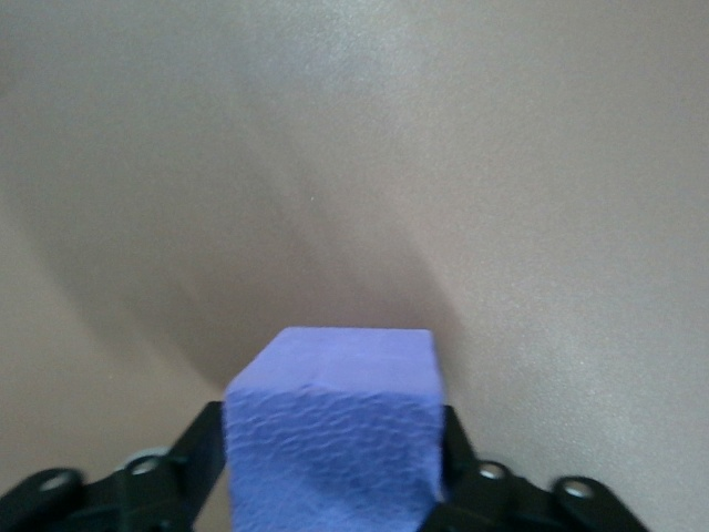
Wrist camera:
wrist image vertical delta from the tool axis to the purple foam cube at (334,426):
Up by 2.6 cm.
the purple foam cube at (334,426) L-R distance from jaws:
Right by 0.4 cm.
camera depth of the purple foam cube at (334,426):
11.3 cm.
